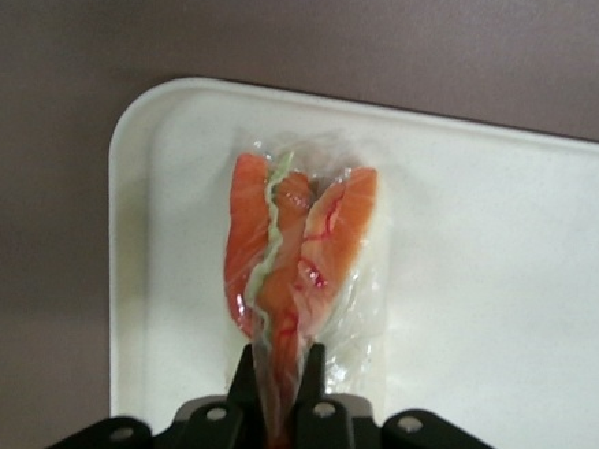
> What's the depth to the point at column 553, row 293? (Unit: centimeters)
About 22.6cm.
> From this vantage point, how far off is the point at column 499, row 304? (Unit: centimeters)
Its depth is about 23.0cm.
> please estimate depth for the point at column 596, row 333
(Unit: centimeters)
Its depth is about 23.4cm.
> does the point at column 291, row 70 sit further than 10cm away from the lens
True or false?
true
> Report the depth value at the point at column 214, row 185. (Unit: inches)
Depth: 8.3in.
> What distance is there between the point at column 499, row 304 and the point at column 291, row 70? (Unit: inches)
Close to 5.3in.
